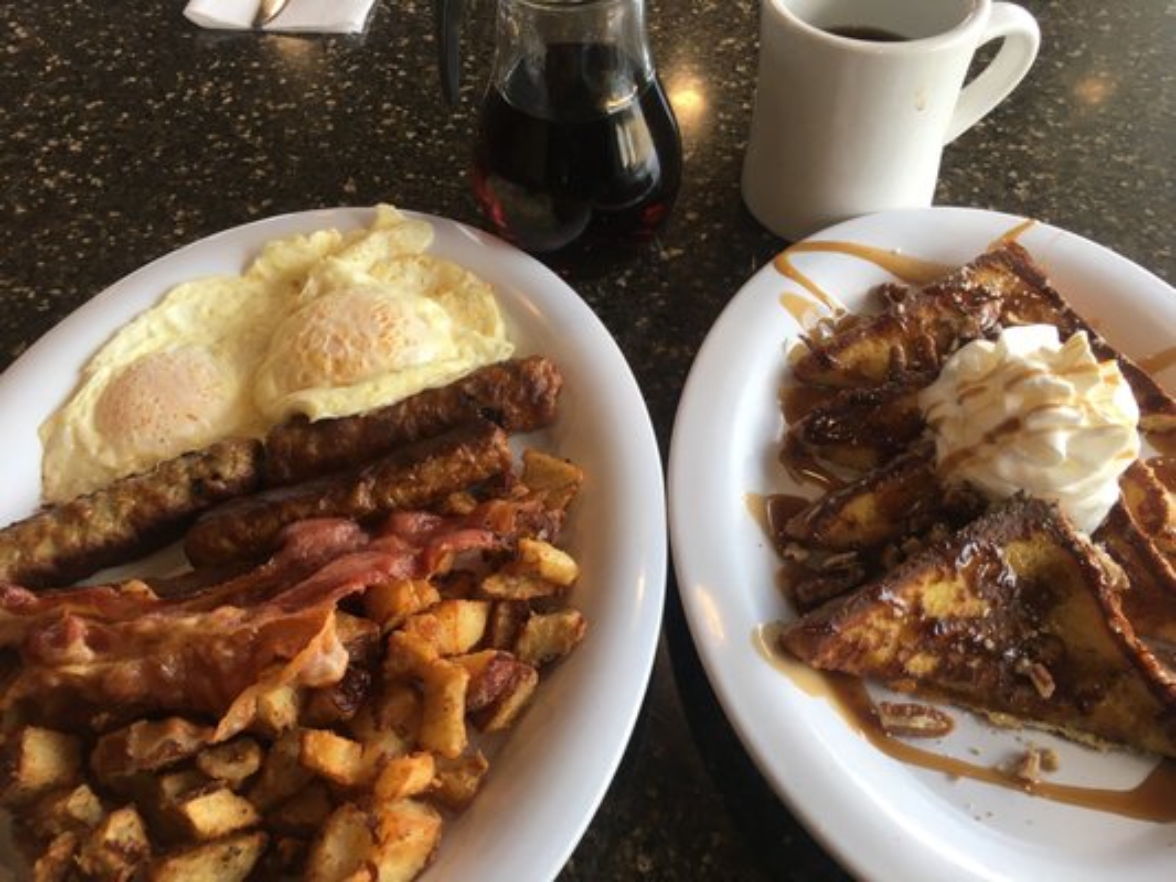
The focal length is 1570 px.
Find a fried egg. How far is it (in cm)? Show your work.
Pixel: (274, 351)
Endpoints: (40, 435), (482, 281)
Size in the image = √((482 − 40)² + (435 − 281)²) = 468 px
Actual size ≈ 15.3 cm
Distance = focal length × actual size ÷ size in the image = 1570 × 15.3 ÷ 468 = 51.3 cm
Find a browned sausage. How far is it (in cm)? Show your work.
Pixel: (351, 492)
Endpoints: (184, 547), (508, 444)
Size in the image = √((508 − 184)² + (547 − 444)²) = 340 px
Actual size ≈ 10.2 cm
Distance = focal length × actual size ÷ size in the image = 1570 × 10.2 ÷ 340 = 47.1 cm
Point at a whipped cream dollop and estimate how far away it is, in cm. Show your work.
Pixel: (1035, 420)
Endpoints: (936, 380), (1132, 459)
Size in the image = √((1132 − 936)² + (459 − 380)²) = 211 px
Actual size ≈ 6.2 cm
Distance = focal length × actual size ÷ size in the image = 1570 × 6.2 ÷ 211 = 46.1 cm
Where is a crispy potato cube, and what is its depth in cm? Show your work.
Pixel: (146, 748)
Endpoints: (91, 764), (210, 728)
Size in the image = √((210 − 91)² + (764 − 728)²) = 124 px
Actual size ≈ 3.2 cm
Distance = focal length × actual size ÷ size in the image = 1570 × 3.2 ÷ 124 = 40.5 cm
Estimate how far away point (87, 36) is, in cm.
69.1
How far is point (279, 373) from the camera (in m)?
0.51
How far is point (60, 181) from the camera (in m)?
0.62
